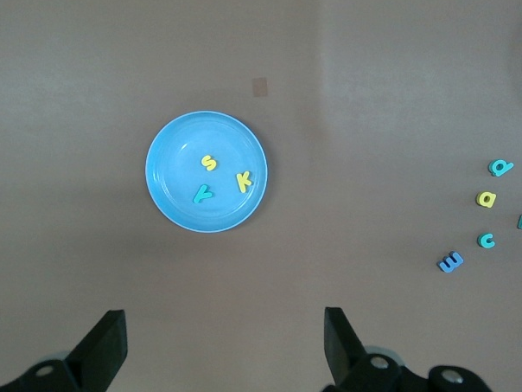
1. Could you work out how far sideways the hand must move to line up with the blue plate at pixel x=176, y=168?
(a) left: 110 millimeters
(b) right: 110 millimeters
(a)
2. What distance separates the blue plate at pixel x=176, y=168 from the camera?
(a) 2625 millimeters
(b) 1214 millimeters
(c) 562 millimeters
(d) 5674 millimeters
(c)
